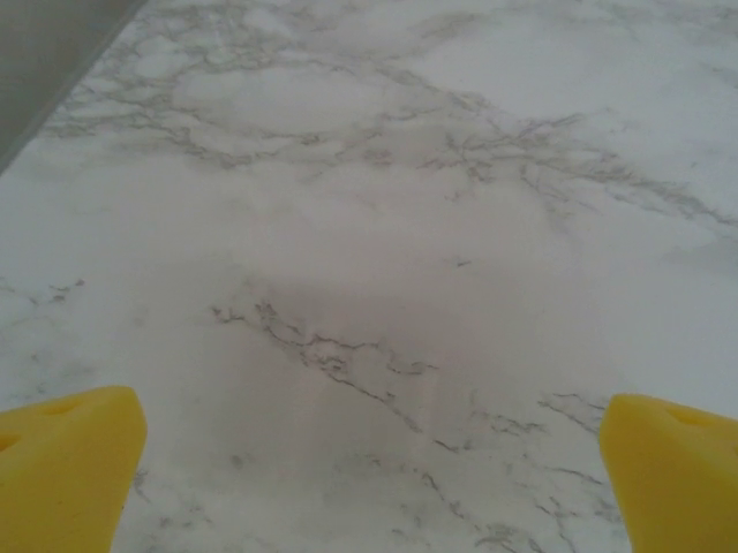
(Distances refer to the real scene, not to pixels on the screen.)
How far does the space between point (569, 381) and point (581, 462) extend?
2.9 centimetres

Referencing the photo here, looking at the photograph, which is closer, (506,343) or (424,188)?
(506,343)

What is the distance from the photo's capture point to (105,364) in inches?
7.19

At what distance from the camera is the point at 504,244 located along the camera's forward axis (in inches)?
8.07

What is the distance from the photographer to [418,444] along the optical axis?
0.165 m

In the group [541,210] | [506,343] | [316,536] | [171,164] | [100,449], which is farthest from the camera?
[171,164]

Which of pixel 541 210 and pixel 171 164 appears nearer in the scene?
pixel 541 210

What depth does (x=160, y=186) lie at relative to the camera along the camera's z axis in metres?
0.227

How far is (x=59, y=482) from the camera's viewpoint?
0.071 meters

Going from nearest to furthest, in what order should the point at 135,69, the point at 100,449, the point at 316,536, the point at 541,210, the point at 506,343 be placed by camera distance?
the point at 100,449 < the point at 316,536 < the point at 506,343 < the point at 541,210 < the point at 135,69

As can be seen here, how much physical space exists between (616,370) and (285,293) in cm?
13.9

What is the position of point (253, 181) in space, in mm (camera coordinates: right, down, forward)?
(-57, -48, 226)

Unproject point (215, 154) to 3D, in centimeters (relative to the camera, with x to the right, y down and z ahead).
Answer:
(-8.0, -6.4, 23.6)

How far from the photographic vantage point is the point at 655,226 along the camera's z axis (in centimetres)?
20.8

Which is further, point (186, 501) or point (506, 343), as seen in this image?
point (506, 343)

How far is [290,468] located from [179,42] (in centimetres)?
26.5

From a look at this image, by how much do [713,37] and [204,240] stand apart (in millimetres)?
320

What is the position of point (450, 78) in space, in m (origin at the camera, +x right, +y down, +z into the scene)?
(0.048, -0.114, 0.259)

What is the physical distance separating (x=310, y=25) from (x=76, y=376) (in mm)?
242

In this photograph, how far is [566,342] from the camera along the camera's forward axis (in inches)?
7.17

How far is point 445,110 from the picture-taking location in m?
0.247

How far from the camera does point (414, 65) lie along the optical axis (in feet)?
0.871

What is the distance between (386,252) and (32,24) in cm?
28.6
